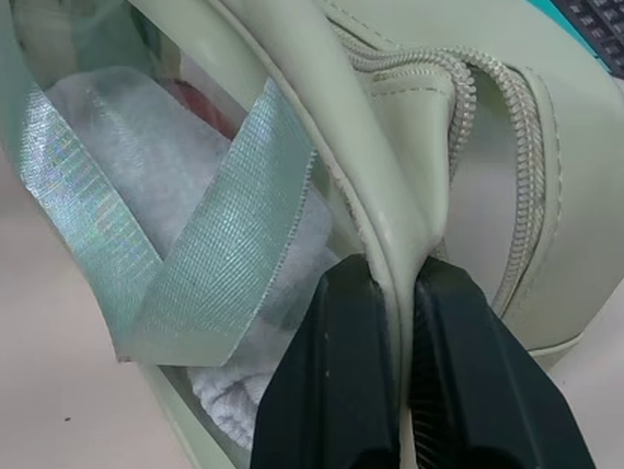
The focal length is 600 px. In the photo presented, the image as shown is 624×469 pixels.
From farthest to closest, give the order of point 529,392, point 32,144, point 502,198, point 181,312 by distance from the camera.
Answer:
point 32,144 → point 181,312 → point 502,198 → point 529,392

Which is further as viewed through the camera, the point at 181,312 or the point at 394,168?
the point at 181,312

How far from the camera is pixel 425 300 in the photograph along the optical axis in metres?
0.077

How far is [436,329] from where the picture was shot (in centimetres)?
7.3

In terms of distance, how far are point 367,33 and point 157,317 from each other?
74 mm

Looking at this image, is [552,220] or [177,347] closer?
[552,220]

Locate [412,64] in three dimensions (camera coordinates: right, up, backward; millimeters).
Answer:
(17, 29, -99)

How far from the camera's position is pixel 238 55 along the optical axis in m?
0.105

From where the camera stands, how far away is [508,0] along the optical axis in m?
0.119

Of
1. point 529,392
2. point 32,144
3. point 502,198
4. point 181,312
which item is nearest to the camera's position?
point 529,392

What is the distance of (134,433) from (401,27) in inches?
6.69

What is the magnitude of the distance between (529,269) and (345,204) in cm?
3.9

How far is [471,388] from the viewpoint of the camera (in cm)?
6.5

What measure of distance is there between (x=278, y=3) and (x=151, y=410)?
17.1 cm

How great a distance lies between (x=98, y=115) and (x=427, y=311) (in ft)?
0.544

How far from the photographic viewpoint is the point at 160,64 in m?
0.220

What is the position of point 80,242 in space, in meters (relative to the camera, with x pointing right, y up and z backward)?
(-0.077, -0.002, -0.199)

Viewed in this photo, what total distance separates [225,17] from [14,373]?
178 millimetres

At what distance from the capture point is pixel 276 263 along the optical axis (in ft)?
0.360

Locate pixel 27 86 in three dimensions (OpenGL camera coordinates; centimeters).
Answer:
(-9.1, 4.8, -19.0)

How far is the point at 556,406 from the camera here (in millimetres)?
66

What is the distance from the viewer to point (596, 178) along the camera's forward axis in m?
0.107

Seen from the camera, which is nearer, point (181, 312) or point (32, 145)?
point (181, 312)
